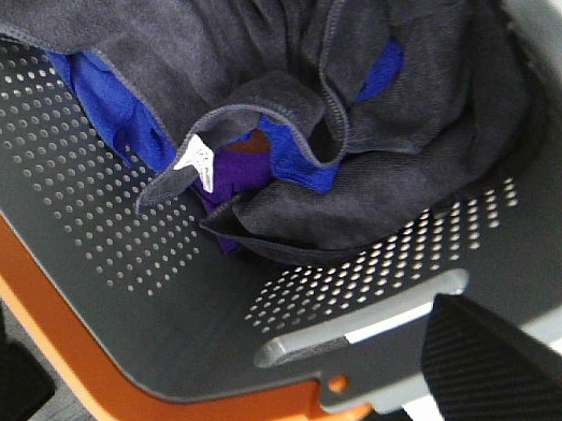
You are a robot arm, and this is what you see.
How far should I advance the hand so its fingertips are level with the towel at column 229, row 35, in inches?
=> 8.9 inches.
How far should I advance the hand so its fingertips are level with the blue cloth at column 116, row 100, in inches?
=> 10.9 inches.
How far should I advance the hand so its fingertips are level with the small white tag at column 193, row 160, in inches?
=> 6.8 inches.
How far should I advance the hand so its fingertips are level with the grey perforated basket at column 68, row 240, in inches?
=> 7.3 inches.
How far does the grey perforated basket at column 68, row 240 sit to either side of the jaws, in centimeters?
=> 8.6 centimeters to the left.
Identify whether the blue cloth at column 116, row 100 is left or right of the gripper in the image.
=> Left.
